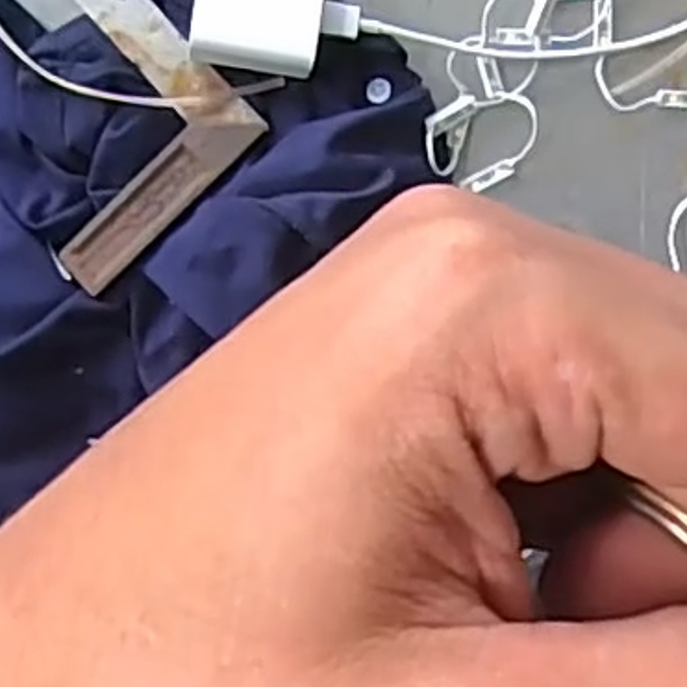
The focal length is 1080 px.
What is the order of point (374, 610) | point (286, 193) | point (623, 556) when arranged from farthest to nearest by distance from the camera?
1. point (286, 193)
2. point (623, 556)
3. point (374, 610)

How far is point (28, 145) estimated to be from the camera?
0.498m

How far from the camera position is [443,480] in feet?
0.403

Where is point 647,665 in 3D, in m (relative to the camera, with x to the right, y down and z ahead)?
(0.034, 0.036, 0.127)

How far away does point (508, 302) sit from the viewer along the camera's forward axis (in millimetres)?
122

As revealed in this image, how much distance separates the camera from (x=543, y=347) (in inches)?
4.79

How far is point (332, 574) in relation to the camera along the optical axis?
0.397ft

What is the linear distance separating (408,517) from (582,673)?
0.026 meters

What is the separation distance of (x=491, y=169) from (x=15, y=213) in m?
0.225

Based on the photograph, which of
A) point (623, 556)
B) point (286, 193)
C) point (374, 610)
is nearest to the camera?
point (374, 610)

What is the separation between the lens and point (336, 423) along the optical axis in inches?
4.80

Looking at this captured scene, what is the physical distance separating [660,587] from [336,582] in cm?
4.9

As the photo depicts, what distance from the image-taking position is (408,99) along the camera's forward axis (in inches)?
19.15

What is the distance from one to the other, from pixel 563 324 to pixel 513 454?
1.6cm

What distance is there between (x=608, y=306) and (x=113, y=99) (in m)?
0.400

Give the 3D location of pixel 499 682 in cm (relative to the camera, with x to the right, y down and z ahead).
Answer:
(1.7, 3.7, 12.2)

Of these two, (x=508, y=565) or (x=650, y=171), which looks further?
(x=650, y=171)

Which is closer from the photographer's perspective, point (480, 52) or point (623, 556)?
point (623, 556)

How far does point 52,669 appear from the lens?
0.136 metres

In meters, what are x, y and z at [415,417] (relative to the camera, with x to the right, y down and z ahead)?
(0.008, 0.008, 0.121)

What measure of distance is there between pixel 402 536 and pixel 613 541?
0.039 m

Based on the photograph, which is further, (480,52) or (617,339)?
(480,52)

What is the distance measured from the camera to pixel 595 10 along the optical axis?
0.494 metres
